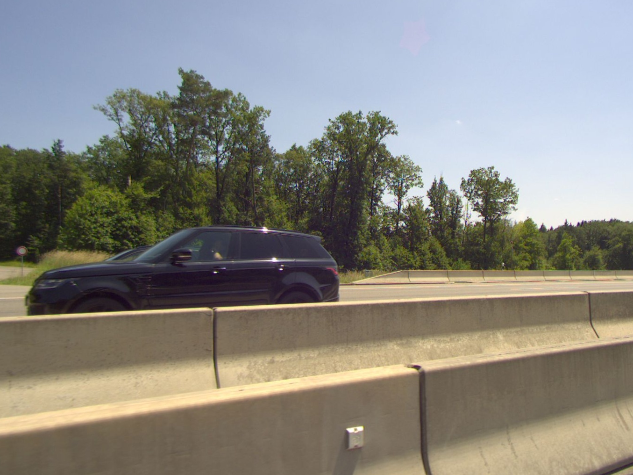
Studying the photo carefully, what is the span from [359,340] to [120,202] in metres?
42.1

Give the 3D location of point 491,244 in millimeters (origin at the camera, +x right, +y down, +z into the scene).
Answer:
(29400, 1133, 76431)

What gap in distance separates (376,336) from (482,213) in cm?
7783

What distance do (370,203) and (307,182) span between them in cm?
1123

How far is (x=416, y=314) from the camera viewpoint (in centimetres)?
550

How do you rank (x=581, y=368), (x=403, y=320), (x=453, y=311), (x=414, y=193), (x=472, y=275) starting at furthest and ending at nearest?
(x=414, y=193)
(x=472, y=275)
(x=453, y=311)
(x=403, y=320)
(x=581, y=368)

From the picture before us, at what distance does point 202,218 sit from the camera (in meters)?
47.2

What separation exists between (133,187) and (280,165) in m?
26.4

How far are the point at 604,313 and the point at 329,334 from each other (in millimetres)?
5185

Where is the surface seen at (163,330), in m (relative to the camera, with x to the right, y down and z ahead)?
(-1.35, 0.79, 4.10)

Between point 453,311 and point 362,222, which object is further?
point 362,222

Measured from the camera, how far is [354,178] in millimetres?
58801

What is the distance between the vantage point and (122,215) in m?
41.8

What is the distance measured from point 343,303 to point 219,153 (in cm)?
5291

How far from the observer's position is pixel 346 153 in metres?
59.4

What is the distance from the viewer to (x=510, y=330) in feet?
20.6

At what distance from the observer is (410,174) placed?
78.2 metres

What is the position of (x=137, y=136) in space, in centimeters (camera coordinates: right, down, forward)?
(-1846, -999, 4831)

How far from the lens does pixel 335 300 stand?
503cm

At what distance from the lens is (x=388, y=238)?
65.5 meters

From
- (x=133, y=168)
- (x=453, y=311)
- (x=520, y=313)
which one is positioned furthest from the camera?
(x=133, y=168)

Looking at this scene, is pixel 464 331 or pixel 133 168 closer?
pixel 464 331

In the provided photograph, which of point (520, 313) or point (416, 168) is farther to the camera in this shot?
point (416, 168)
